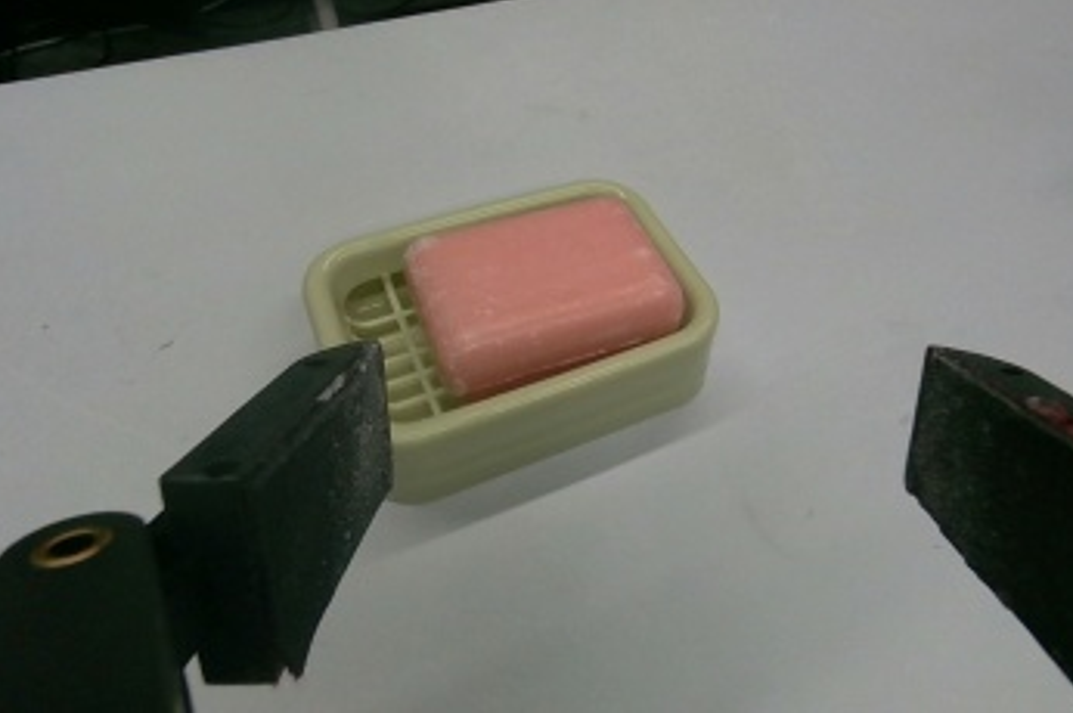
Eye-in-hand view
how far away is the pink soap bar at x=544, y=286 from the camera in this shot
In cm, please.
20 centimetres
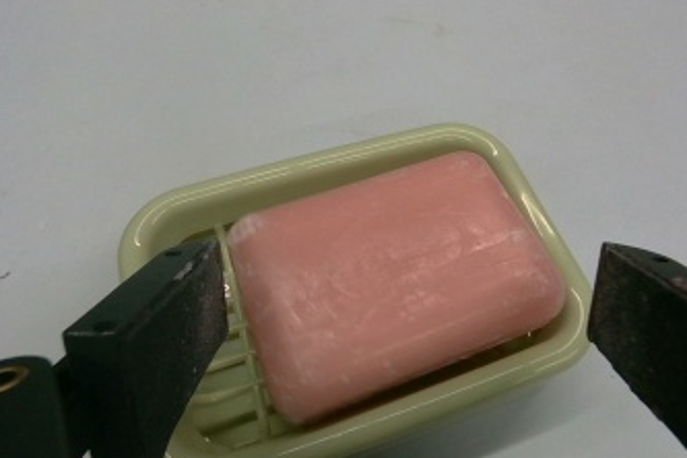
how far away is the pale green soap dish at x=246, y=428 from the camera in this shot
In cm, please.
12 centimetres
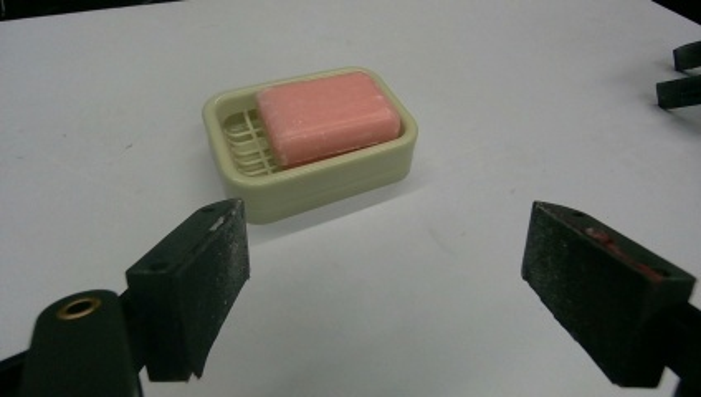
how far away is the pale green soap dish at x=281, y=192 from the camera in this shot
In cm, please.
20 centimetres
